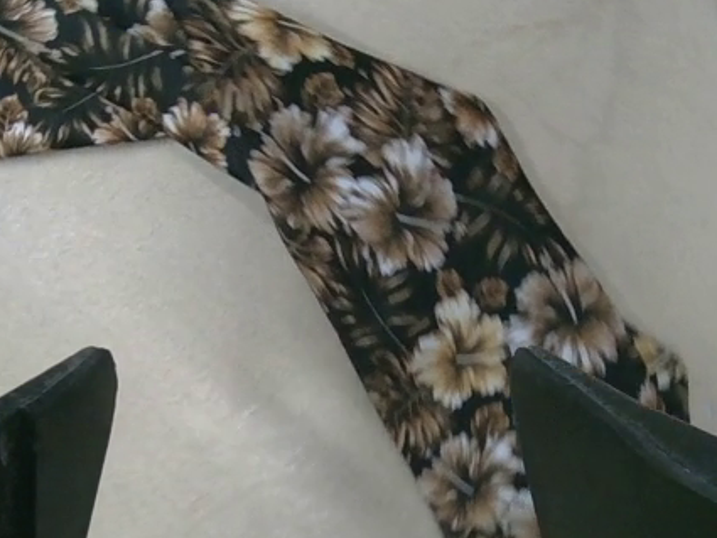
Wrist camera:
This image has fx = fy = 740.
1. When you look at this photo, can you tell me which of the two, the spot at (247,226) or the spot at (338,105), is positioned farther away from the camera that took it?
the spot at (247,226)
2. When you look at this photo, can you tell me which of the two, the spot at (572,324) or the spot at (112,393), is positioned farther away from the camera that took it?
the spot at (572,324)
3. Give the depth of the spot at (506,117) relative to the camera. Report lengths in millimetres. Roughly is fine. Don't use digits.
two hundred millimetres
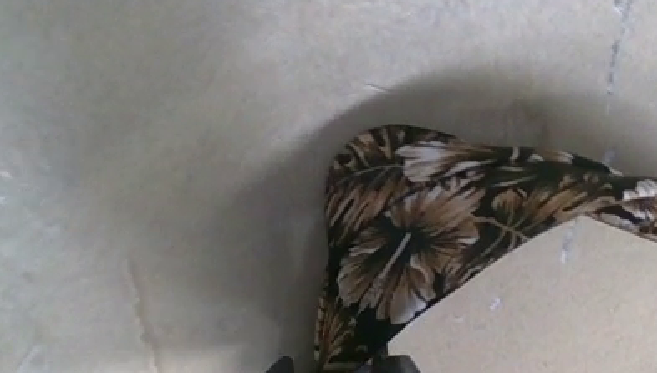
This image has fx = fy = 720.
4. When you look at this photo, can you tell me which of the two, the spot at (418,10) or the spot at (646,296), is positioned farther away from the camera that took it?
the spot at (646,296)
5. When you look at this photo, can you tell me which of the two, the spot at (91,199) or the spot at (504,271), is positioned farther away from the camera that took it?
the spot at (504,271)
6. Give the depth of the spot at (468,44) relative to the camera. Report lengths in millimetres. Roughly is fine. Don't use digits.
one hundred thirty-three millimetres
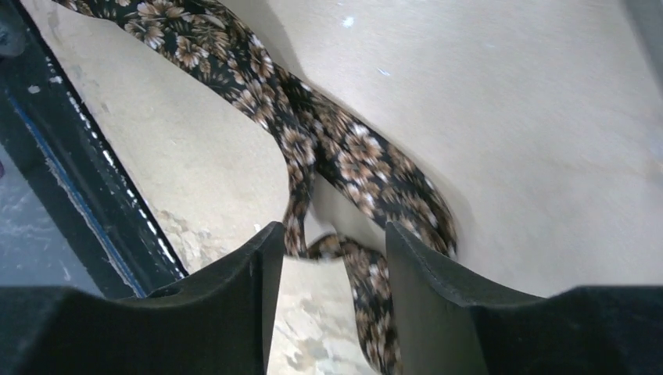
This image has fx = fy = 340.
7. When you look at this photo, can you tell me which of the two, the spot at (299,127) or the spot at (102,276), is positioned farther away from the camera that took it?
the spot at (102,276)
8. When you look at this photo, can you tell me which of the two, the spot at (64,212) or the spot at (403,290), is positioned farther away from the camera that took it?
the spot at (64,212)
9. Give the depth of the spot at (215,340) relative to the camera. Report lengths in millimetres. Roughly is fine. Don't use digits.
sixty-four millimetres
